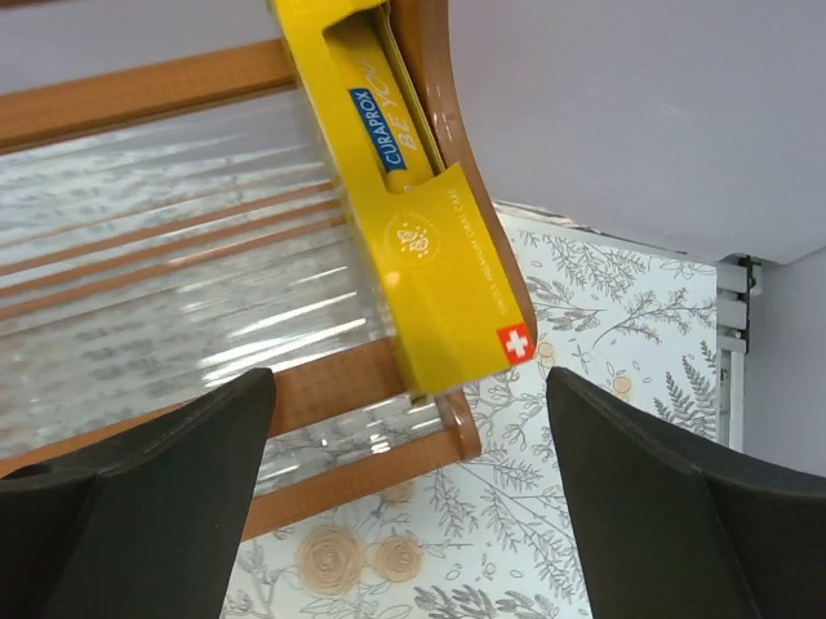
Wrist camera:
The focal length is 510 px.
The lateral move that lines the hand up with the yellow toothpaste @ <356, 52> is 2 cm to the left.
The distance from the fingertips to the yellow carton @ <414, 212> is 5 cm.
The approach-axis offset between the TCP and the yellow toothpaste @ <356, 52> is 9 cm.
